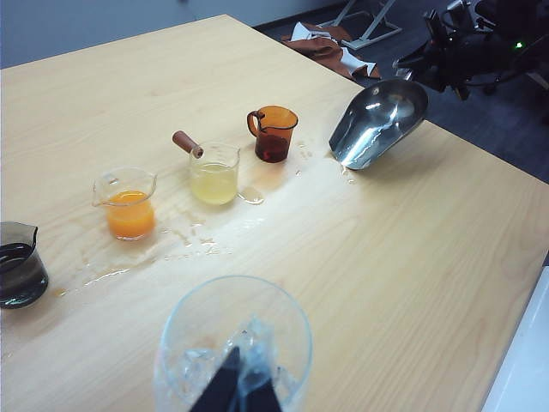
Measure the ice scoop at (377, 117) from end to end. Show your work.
Real size ≈ 17.2 cm
Opposite edges: (332, 153), (419, 85)
Size in the image = √((419 − 332)² + (153 − 85)²) = 110 px
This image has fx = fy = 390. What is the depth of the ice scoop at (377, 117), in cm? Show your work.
Distance from the camera = focal length × real size / size in the image = 390 × 17.2 / 110 = 61.0 cm
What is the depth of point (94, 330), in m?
0.362
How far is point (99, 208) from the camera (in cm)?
46.2
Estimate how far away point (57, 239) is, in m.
0.424
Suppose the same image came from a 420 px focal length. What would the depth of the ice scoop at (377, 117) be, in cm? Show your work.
Distance from the camera = focal length × real size / size in the image = 420 × 17.2 / 110 = 65.7 cm
